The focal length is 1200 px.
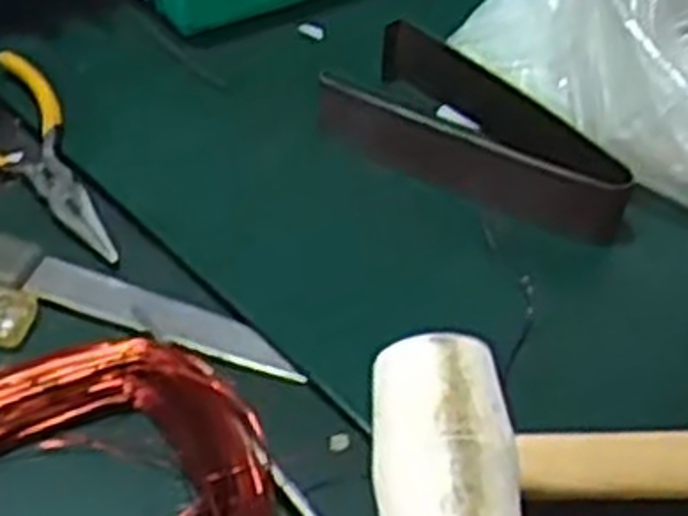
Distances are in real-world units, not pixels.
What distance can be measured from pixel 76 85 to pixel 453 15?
7.18 inches

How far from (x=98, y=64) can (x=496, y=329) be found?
0.730 feet

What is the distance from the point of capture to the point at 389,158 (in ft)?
1.656

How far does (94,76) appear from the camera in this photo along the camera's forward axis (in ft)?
1.792

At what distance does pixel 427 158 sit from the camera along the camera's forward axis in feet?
1.625

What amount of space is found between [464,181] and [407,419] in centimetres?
13.6

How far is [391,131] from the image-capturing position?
50.3 centimetres

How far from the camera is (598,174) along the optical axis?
1.595 feet

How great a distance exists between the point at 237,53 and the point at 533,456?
0.264m

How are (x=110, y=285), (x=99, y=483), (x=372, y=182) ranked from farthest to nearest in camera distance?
(x=372, y=182) → (x=110, y=285) → (x=99, y=483)

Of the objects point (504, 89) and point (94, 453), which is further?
point (504, 89)

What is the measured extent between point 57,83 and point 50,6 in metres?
0.055

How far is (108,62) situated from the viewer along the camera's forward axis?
550mm

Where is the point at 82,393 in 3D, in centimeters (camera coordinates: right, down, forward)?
(-9.0, 4.7, 41.3)

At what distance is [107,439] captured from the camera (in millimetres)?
414

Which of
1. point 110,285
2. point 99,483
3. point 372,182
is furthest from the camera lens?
point 372,182

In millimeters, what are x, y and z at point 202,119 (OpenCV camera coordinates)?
(-63, -62, 535)

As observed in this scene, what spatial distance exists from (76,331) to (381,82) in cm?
19.2

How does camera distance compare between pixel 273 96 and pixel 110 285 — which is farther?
pixel 273 96

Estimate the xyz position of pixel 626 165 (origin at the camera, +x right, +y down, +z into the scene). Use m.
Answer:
(0.116, -0.038, 0.489)

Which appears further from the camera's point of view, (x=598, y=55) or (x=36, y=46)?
(x=36, y=46)

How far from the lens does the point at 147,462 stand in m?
0.408

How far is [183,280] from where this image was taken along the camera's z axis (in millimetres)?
468
